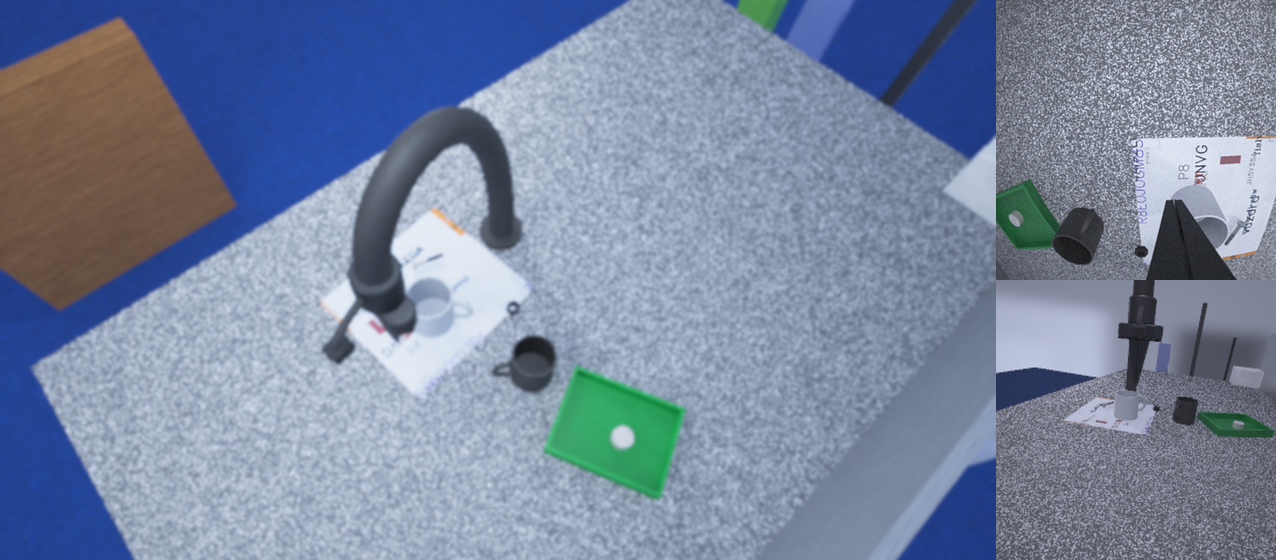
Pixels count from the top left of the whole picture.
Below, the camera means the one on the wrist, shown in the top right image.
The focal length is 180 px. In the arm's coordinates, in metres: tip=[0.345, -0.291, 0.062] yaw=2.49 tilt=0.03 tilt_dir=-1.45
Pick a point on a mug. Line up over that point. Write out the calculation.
Mug: pixel (1205, 207)
Going straight down, the gripper lands at: (1166, 147)
Offset right in the picture: about 0.055 m
Offset up in the picture: about -0.069 m
Picture right, in the arm's axes = (cos(yaw), sin(yaw)) = (cos(2.49), sin(2.49)) = (-0.795, 0.606)
Picture up, in the arm's axes = (-sin(yaw), cos(yaw)) = (-0.606, -0.795)
Move = offset right * picture right + offset up * picture up = 0.055 * (-0.795, 0.606) + (-0.069) * (-0.606, -0.795) = (-0.002, 0.088) m
Target = tip + move = (0.345, -0.291) + (-0.002, 0.088) = (0.343, -0.203) m
Distance to move = sqrt((-0.002)^2 + 0.088^2) = 0.088 m
Lined up already (within 0.02 m)? 0.088 >= 0.02, so no
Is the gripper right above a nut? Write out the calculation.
Nut: pixel (1141, 254)
Going straight down, the gripper lands at: (1166, 147)
Offset right in the picture: about -0.049 m
Offset up in the picture: about -0.245 m
Picture right, in the arm's axes = (cos(yaw), sin(yaw)) = (cos(2.49), sin(2.49)) = (-0.795, 0.606)
Picture up, in the arm's axes = (-sin(yaw), cos(yaw)) = (-0.606, -0.795)
Move = offset right * picture right + offset up * picture up = -0.049 * (-0.795, 0.606) + (-0.245) * (-0.606, -0.795) = (0.187, 0.165) m
Target = tip + move = (0.345, -0.291) + (0.187, 0.165) = (0.532, -0.126) m
Distance to move = sqrt(0.187^2 + 0.165^2) = 0.249 m
Lined up (within 0.02 m)? 0.249 >= 0.02, so no
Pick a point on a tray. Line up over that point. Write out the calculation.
Tray: pixel (1032, 221)
Going straight down, the gripper lands at: (1166, 147)
Offset right in the picture: about -0.316 m
Offset up in the picture: about -0.193 m
Picture right, in the arm's axes = (cos(yaw), sin(yaw)) = (cos(2.49), sin(2.49)) = (-0.795, 0.606)
Picture up, in the arm's axes = (-sin(yaw), cos(yaw)) = (-0.606, -0.795)
Move = offset right * picture right + offset up * picture up = -0.316 * (-0.795, 0.606) + (-0.193) * (-0.606, -0.795) = (0.368, -0.038) m
Target = tip + move = (0.345, -0.291) + (0.368, -0.038) = (0.713, -0.329) m
Distance to move = sqrt(0.368^2 + (-0.038)^2) = 0.370 m
Lined up already (within 0.02 m)? 0.370 >= 0.02, so no
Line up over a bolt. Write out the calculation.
Bolt: pixel (1233, 234)
Going straight down, the gripper lands at: (1166, 147)
Offset right in the picture: about 0.146 m
Offset up in the picture: about -0.188 m
Picture right, in the arm's axes = (cos(yaw), sin(yaw)) = (cos(2.49), sin(2.49)) = (-0.795, 0.606)
Picture up, in the arm's axes = (-sin(yaw), cos(yaw)) = (-0.606, -0.795)
Move = offset right * picture right + offset up * picture up = 0.146 * (-0.795, 0.606) + (-0.188) * (-0.606, -0.795) = (-0.002, 0.238) m
Target = tip + move = (0.345, -0.291) + (-0.002, 0.238) = (0.343, -0.053) m
Distance to move = sqrt((-0.002)^2 + 0.238^2) = 0.238 m
Lined up already (within 0.02 m)? 0.238 >= 0.02, so no
